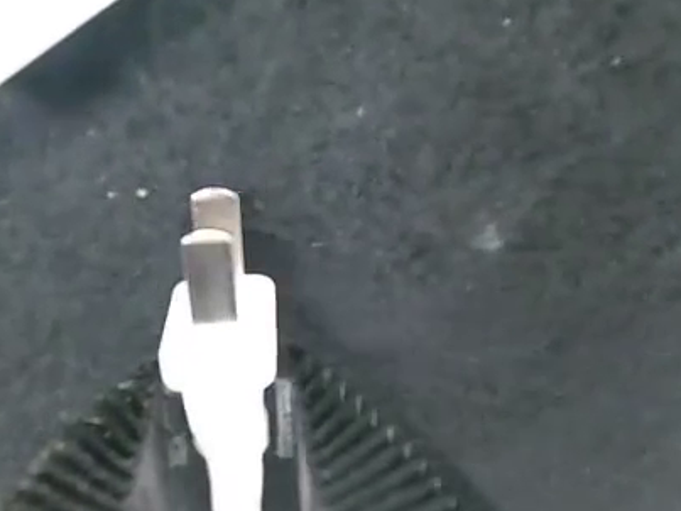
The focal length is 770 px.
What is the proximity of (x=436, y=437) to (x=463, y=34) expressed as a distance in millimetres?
66

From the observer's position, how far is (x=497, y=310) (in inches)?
4.98

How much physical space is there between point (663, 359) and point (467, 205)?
48 mm

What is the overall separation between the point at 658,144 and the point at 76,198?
3.45 inches

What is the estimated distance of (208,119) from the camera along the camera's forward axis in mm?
105

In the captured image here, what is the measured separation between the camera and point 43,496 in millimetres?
88

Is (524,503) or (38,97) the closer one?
(38,97)

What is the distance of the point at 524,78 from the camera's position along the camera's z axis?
114 millimetres

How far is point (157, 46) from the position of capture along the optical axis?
100 millimetres

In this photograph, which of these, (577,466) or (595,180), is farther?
(577,466)

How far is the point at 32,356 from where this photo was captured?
0.112 metres

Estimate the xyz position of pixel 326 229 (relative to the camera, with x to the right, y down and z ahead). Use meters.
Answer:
(-0.002, -0.004, 0.115)

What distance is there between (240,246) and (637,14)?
6.6 cm

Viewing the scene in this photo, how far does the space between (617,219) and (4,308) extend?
95 millimetres

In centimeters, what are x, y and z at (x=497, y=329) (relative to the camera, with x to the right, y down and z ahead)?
(2.6, 1.2, 12.8)

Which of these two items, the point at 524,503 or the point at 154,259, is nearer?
the point at 154,259

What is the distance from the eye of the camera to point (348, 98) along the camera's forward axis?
0.356 feet

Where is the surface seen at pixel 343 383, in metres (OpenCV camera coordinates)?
(0.000, 0.018, 0.109)

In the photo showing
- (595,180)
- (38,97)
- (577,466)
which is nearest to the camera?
(38,97)

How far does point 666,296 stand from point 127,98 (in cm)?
9.3

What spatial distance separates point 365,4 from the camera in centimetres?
10.5

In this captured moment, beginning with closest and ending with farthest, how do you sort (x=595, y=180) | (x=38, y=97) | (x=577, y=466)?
1. (x=38, y=97)
2. (x=595, y=180)
3. (x=577, y=466)

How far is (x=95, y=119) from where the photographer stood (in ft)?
0.333
